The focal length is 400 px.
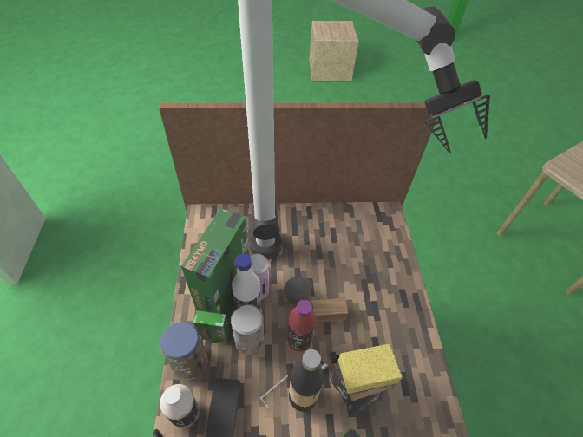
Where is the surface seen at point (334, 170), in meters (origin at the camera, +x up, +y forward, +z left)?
(0.130, 1.066, -0.115)

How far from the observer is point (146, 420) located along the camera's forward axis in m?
1.399

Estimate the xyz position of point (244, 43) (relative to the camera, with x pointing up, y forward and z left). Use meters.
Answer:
(0.266, 0.601, 0.072)

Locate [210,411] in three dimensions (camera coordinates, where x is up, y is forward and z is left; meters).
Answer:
(-0.382, 0.780, 0.161)

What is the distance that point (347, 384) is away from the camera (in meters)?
0.713

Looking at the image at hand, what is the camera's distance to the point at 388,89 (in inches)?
107.82

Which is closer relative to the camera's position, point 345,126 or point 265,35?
point 265,35

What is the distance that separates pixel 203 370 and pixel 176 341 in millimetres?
128

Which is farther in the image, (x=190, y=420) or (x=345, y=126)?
(x=345, y=126)

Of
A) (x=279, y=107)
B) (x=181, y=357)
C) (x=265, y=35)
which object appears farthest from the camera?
(x=279, y=107)

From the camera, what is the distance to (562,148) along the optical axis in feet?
7.929

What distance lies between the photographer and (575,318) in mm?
1719

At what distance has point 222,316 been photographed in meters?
0.840

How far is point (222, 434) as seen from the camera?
75.5cm

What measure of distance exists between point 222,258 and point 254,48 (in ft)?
1.249

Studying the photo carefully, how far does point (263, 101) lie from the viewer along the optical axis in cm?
67.4

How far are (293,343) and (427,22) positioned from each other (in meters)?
0.694

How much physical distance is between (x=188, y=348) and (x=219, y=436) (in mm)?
178

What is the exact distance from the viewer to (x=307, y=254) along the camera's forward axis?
1052 millimetres

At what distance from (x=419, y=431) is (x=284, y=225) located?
585mm

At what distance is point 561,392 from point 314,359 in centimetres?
139.1

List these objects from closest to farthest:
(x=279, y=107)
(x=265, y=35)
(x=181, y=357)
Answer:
1. (x=265, y=35)
2. (x=181, y=357)
3. (x=279, y=107)

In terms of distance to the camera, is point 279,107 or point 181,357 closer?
point 181,357
